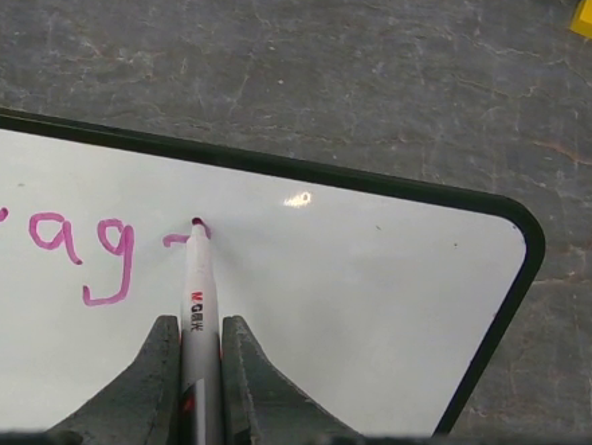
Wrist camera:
Does the white marker at (196, 300) appear closer to the camera than the whiteboard at (316, 327) in this picture? (Y/N) -> Y
How far away does the surface at (140, 157) sit from the point where this was shot? -> Depth: 178 millimetres.
Is the surface at (250, 3) less than 600 millimetres from the camera? (Y/N) -> Y
Need to know the nearer one: the surface at (368, 182) or the surface at (399, 147). -> The nearer one is the surface at (368, 182).
What's the depth of the surface at (24, 266) in this frame? -> 196 millimetres, roughly.
Under 520 millimetres from the camera, the surface at (584, 258)? (Y/N) -> Y
